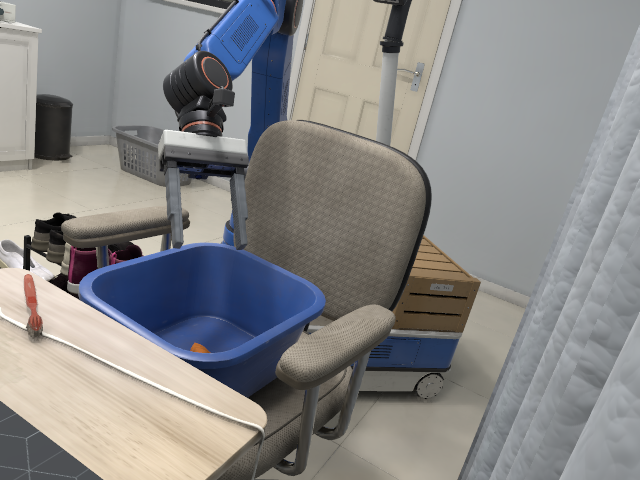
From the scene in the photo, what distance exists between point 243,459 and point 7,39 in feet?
9.179

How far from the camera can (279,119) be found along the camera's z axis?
142.8 cm

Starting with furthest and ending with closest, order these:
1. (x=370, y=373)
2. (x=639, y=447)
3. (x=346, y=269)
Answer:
(x=370, y=373) > (x=346, y=269) > (x=639, y=447)

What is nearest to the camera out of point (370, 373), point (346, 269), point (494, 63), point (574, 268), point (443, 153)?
point (574, 268)

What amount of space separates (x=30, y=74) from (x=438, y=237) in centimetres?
243.2

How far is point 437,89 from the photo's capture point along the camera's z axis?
275.8 cm

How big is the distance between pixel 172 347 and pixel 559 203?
2.364 meters

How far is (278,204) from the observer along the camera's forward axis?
1.127 metres

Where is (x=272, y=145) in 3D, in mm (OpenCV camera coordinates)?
(-103, -206, 1128)

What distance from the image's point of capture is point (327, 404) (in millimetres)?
924

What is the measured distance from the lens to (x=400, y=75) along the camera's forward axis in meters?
2.840

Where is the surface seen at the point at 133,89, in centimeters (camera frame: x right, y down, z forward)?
(-136.3, -110.0, 379.1)

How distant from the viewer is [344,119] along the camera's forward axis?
10.005 ft

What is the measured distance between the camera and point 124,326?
0.707 m

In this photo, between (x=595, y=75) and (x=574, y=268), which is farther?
(x=595, y=75)

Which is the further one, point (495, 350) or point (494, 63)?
point (494, 63)

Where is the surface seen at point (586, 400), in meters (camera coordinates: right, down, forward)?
(0.215, 0.130, 0.419)

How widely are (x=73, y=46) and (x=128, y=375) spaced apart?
3.526 metres

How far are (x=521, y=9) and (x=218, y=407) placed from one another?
8.347ft

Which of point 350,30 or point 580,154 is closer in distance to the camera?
point 580,154

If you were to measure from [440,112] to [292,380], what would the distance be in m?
2.372

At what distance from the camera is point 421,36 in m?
2.745

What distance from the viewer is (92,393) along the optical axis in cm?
57.5
